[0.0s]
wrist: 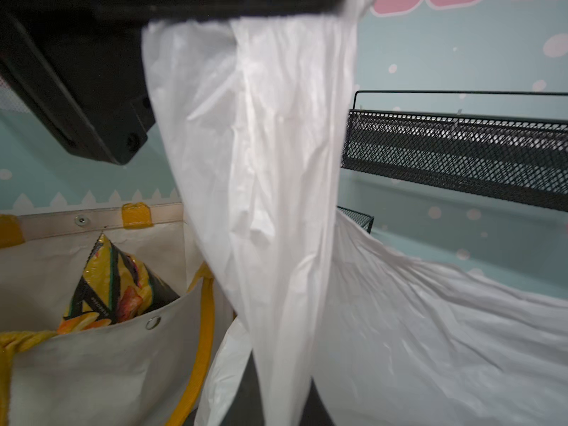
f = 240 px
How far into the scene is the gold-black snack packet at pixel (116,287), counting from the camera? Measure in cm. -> Around 21.5 cm.
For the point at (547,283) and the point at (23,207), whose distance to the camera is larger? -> It would be the point at (23,207).
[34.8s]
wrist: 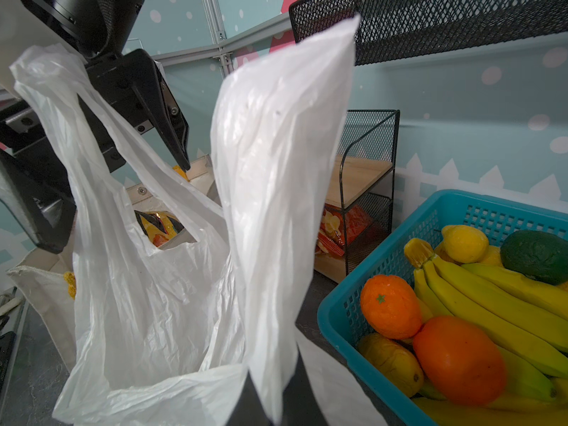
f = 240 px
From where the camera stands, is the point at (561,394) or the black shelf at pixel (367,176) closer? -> The point at (561,394) is the nearer one.
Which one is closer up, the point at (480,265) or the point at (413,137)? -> Looks like the point at (480,265).
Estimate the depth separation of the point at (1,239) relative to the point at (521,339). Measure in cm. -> Looks like 32.7 cm.
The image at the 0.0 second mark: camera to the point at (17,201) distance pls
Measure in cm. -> Roughly 50.2 cm.
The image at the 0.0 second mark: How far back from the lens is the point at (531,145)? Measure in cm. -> 35.9 cm.
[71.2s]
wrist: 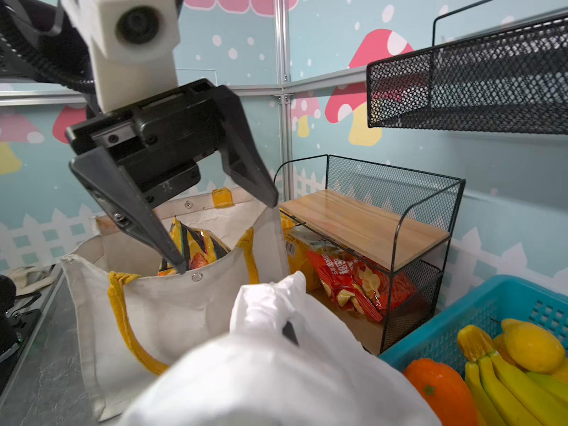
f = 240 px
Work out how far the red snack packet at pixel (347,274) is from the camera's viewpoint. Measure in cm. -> Depth: 41.4 cm.
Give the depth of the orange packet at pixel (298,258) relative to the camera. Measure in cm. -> Roughly 48.6 cm.
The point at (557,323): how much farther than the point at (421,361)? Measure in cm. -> Looks like 8.5 cm.
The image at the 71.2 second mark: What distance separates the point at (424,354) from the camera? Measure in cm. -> I'd say 30.7 cm.
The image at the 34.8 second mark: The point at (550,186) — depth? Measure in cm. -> 34.1 cm, roughly.
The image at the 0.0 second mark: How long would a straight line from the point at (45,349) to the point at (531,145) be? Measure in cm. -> Around 58.1 cm, point to point.
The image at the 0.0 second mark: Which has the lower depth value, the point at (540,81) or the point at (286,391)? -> That's the point at (286,391).
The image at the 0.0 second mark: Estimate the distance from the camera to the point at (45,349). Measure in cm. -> The depth is 14.4 cm.
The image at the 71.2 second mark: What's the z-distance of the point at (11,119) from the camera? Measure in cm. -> I'd say 54.5 cm.
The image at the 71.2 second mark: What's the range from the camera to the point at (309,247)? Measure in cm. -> I'd estimate 48.4 cm.
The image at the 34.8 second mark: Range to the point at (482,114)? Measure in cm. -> I'd say 36.2 cm.
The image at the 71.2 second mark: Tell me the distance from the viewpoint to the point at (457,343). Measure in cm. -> The camera is 31.0 cm from the point at (457,343).
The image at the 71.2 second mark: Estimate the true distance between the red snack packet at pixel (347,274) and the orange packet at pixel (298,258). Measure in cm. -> Around 10.6 cm, point to point.
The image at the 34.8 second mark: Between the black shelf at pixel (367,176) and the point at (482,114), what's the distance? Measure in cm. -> I'd say 18.4 cm.
